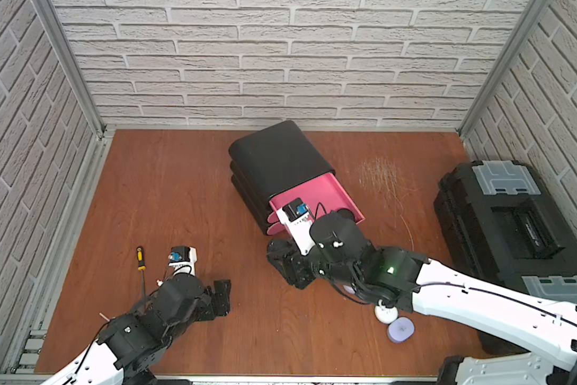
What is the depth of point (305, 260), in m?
0.66
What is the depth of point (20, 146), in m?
0.87
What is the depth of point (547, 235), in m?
0.75
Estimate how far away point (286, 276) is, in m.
0.67
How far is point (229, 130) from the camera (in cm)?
124.8
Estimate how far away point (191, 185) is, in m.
1.09
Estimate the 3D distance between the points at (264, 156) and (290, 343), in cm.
43.0
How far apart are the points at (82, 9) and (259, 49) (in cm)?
45.6
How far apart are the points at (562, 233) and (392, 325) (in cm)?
42.3
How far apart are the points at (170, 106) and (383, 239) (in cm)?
74.4
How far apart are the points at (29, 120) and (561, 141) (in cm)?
122.3
